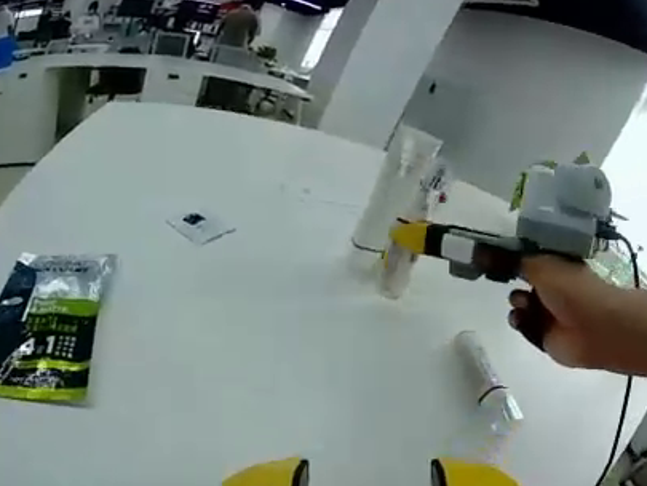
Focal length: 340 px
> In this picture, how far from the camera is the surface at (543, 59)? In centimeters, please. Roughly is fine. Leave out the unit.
219
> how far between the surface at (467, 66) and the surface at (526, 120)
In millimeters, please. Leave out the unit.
983
